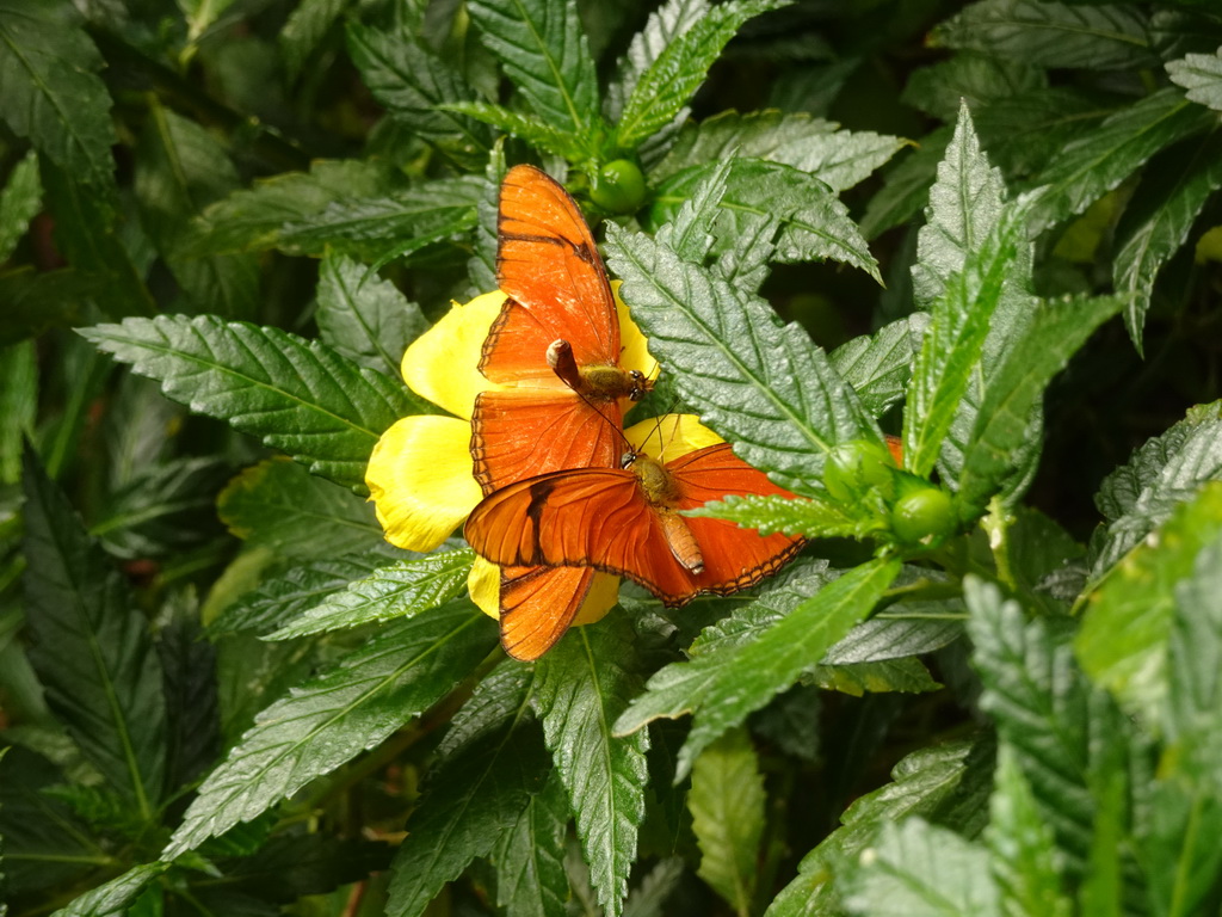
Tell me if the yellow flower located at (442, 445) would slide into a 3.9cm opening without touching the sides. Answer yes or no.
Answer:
No.
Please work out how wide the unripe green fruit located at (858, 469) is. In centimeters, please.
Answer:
1.0
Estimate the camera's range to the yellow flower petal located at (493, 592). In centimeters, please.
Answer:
25.9
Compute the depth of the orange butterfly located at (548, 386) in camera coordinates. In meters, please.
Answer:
0.263
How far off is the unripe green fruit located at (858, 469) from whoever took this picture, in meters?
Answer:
0.233
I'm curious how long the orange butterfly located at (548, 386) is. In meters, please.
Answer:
0.077
